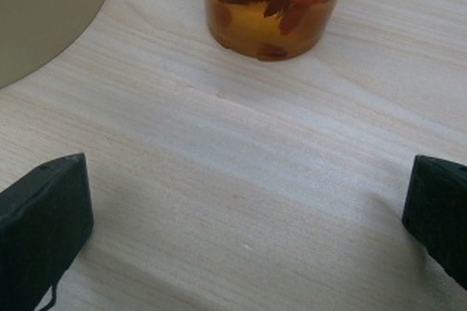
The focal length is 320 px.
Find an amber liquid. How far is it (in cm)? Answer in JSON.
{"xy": [272, 34], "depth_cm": 11.3}
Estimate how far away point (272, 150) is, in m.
0.108
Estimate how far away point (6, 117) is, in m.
0.114
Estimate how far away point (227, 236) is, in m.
0.095
